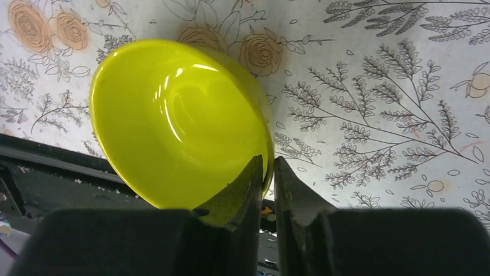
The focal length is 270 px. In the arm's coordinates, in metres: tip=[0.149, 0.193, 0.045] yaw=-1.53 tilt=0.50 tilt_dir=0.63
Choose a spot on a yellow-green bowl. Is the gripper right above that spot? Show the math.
Yellow-green bowl: pixel (181, 109)
Where the gripper would land: (268, 161)
Gap right in the image ≈ -0.072 m
Gap up in the image ≈ 0.012 m
Image right, in the arm's axes = (cos(yaw), sin(yaw)) = (cos(-1.53), sin(-1.53)) = (0.041, -0.999)
Image up, in the arm's axes = (-sin(yaw), cos(yaw)) = (0.999, 0.041)
Move = gap right * image right + gap up * image up = -0.072 * (0.041, -0.999) + 0.012 * (0.999, 0.041) = (0.009, 0.072) m
Goal = tip + move = (0.149, 0.193) + (0.009, 0.072) = (0.158, 0.265) m
Length of the move = sqrt(0.009^2 + 0.072^2) = 0.073 m
Lined up (within 0.02 m)? 0.073 >= 0.02, so no
